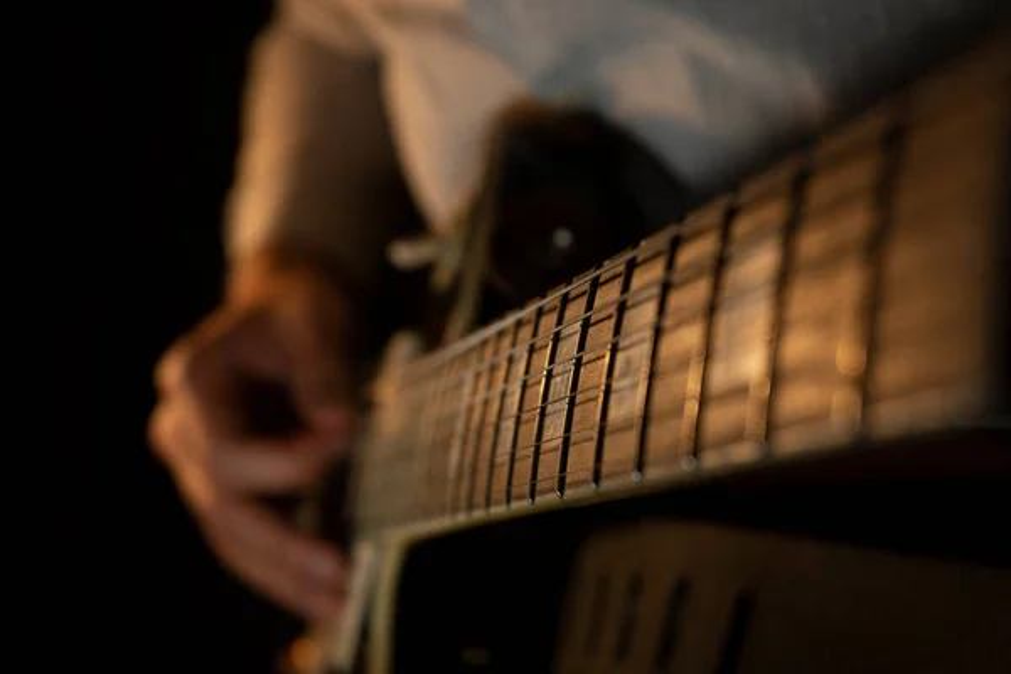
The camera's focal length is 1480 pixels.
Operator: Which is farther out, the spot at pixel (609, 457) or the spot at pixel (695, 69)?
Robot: the spot at pixel (695, 69)
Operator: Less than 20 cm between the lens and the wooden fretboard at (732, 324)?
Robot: no
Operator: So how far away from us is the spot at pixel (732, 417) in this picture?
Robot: around 45.1 cm
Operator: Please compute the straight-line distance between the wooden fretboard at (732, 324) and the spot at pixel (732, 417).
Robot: around 2.9 cm
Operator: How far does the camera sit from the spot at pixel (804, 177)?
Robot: around 45.2 cm
